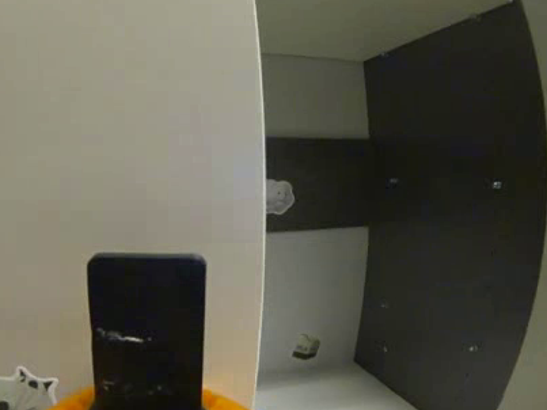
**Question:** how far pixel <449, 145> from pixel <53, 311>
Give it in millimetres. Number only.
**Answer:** 377

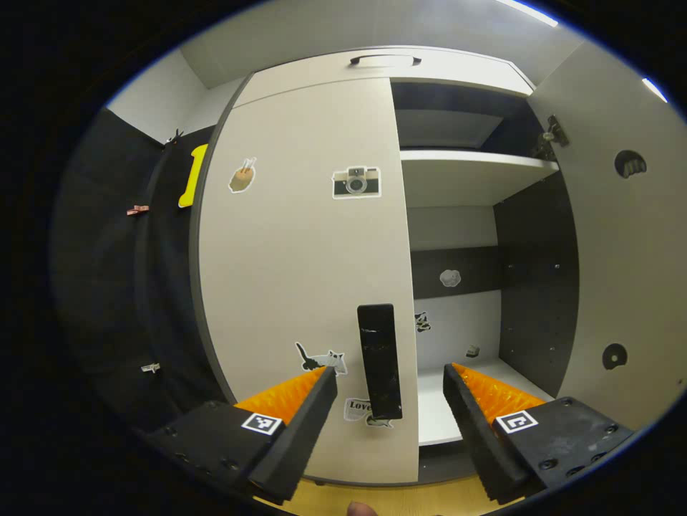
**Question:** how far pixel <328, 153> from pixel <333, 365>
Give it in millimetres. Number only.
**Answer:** 262

